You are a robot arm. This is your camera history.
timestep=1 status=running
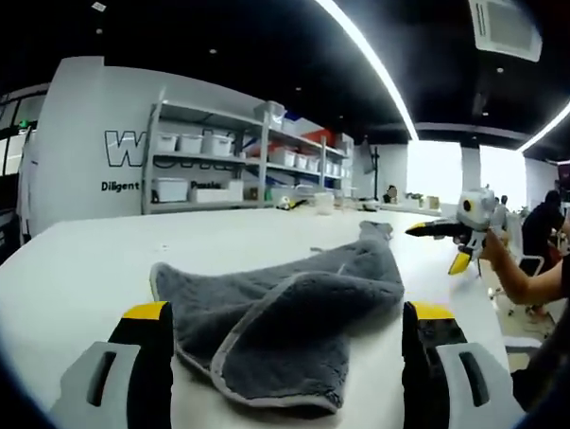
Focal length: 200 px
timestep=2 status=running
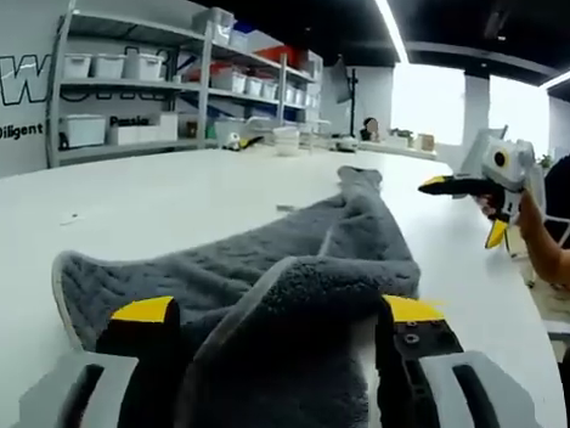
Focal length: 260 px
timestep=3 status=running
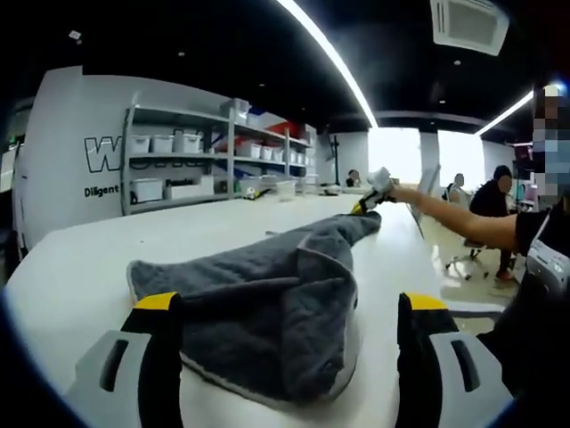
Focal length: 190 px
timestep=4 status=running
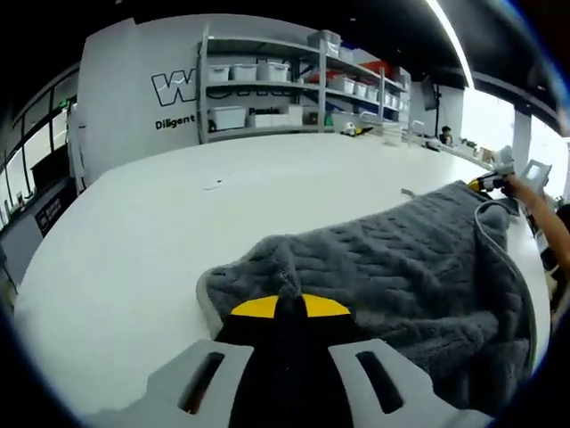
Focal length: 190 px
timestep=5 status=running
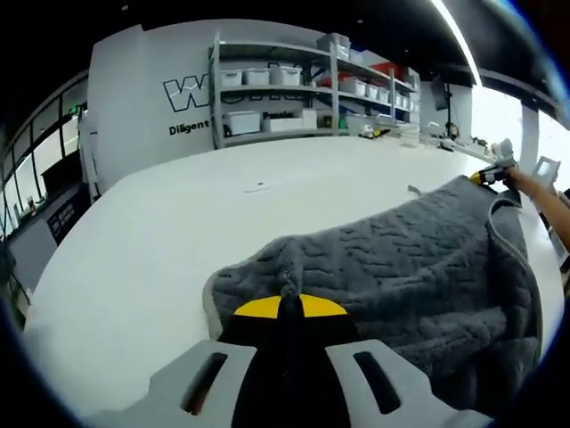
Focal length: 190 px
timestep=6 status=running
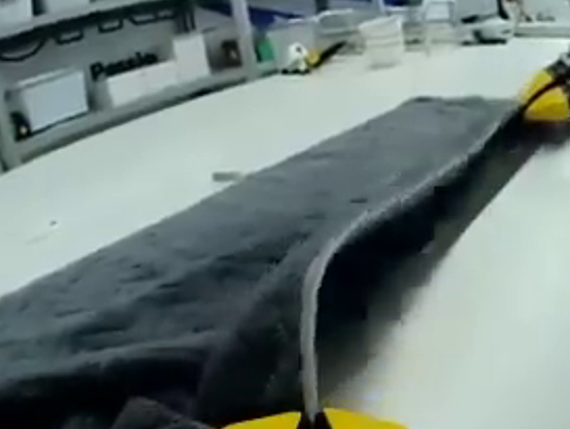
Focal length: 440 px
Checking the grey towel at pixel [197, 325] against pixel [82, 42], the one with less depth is the grey towel at pixel [197, 325].
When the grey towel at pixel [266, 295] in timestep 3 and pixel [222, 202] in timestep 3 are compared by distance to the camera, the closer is the grey towel at pixel [266, 295] in timestep 3.
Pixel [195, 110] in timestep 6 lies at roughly 1.03 m from the camera.
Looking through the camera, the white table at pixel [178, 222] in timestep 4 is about 0.21 m away.
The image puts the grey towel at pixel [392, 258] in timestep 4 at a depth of 0.14 m.
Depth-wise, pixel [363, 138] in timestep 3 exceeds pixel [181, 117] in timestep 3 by 3.47 m.
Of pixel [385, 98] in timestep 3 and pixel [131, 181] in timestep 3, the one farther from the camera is pixel [385, 98] in timestep 3.
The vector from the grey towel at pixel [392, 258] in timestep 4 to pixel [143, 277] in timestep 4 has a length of 0.22 m.
